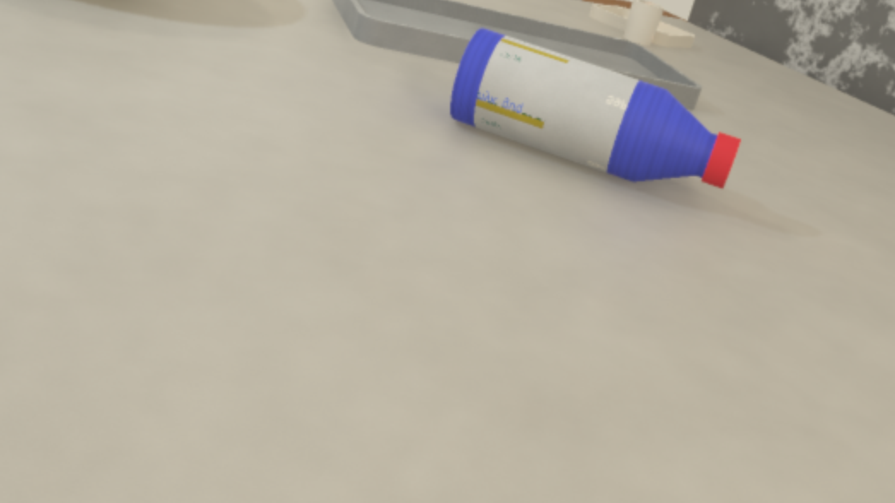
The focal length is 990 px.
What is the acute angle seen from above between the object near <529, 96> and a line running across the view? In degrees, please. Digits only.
19
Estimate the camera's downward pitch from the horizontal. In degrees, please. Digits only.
23
